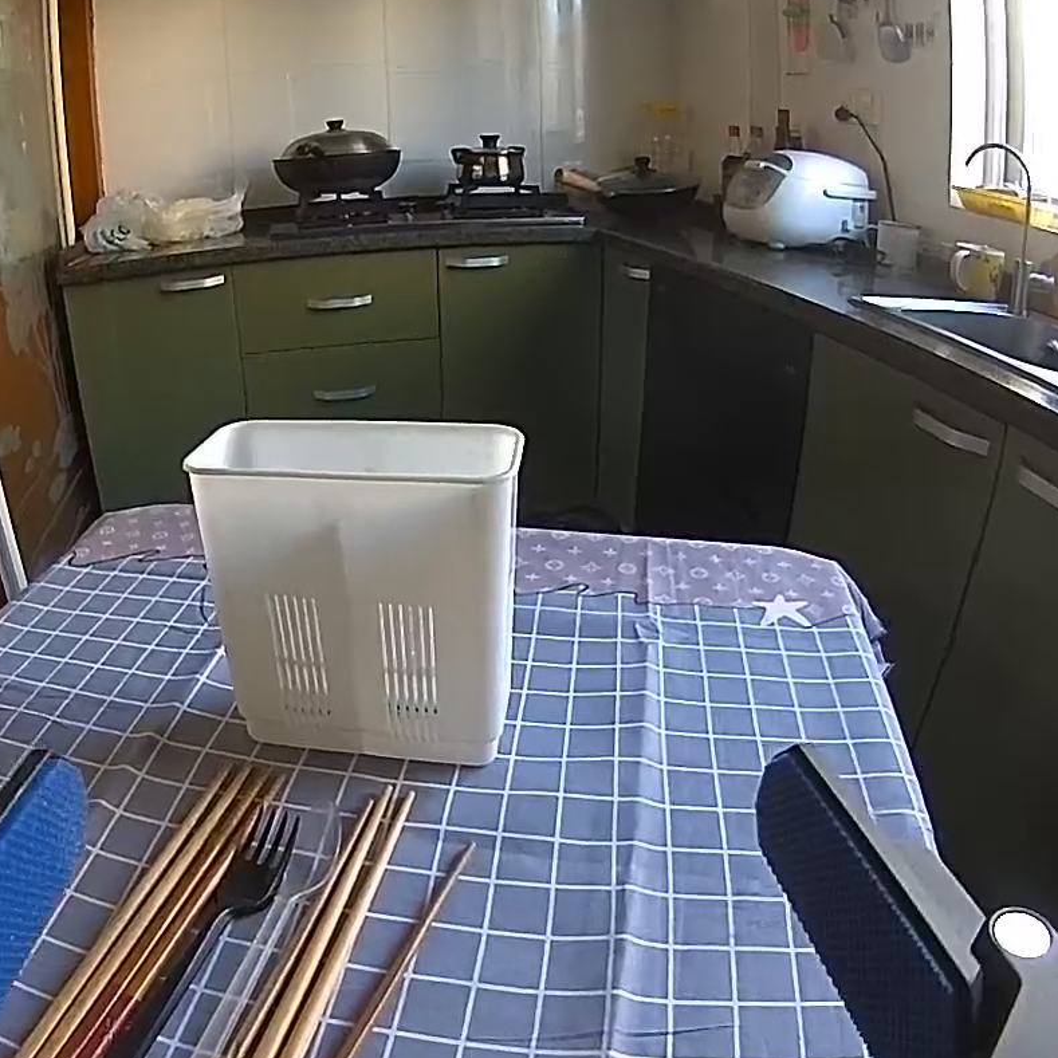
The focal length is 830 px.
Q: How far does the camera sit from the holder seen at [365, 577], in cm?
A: Depth: 35.1cm.
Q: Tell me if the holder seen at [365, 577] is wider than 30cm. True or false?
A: false
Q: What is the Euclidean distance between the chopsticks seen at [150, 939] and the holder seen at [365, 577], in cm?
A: That's roughly 18.0cm.
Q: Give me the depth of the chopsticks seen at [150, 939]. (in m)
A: Its depth is about 0.300m.
